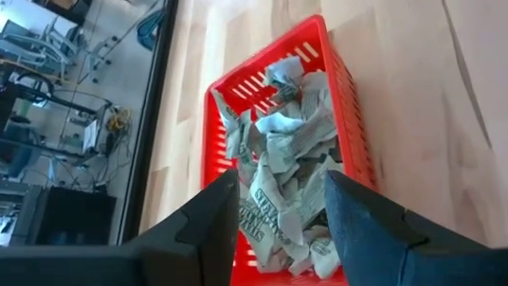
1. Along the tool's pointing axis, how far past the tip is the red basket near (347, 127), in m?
About 0.049 metres, forward only.
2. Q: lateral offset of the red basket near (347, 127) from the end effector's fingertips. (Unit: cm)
3.6 centimetres to the right.
